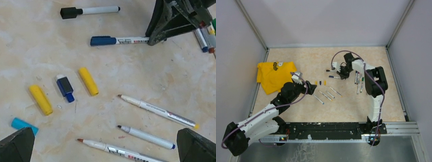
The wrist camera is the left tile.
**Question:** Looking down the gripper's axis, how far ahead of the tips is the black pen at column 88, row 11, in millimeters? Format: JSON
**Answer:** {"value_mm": 279}

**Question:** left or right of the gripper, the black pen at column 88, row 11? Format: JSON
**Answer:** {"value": "left"}

